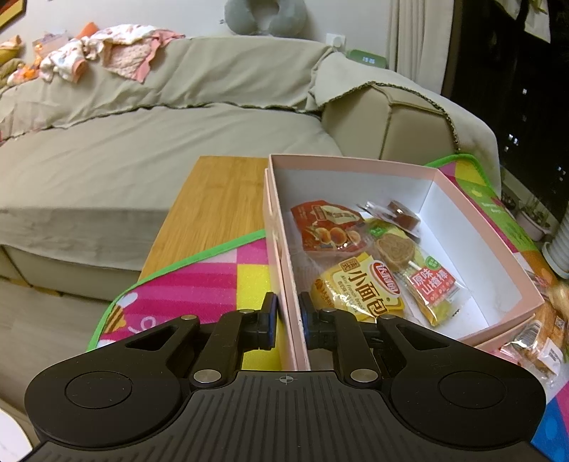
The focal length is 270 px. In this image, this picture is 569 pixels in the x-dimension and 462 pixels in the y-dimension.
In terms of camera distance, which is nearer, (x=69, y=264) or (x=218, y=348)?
(x=218, y=348)

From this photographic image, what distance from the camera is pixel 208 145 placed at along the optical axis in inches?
22.30

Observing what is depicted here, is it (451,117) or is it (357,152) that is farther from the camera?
(357,152)

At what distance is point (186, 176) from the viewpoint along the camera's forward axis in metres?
0.480

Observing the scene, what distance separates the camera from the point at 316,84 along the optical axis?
28.79 inches

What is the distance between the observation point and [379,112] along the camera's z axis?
0.402 m

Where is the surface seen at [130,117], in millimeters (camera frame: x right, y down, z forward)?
(-520, -393, 723)

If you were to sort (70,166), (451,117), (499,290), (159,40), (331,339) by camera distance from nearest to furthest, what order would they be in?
(331,339)
(499,290)
(451,117)
(70,166)
(159,40)

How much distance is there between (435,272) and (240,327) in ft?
0.566

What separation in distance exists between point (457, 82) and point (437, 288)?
778 millimetres

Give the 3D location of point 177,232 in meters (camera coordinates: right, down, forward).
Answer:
(-0.112, -0.003, 0.261)

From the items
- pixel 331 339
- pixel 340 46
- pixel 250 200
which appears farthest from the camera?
pixel 340 46

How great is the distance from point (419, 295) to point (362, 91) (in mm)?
448

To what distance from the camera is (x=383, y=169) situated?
10.02 inches

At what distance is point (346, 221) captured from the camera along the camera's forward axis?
0.242 m

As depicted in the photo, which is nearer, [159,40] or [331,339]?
[331,339]

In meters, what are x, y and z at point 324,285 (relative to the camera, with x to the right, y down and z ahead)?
(0.025, 0.033, 0.171)

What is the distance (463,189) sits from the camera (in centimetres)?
39.0

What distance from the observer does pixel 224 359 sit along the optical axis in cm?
6.6

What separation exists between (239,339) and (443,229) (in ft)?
0.790

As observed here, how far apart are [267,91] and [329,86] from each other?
0.307 metres

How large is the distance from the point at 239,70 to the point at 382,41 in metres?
0.662

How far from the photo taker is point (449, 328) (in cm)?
16.9
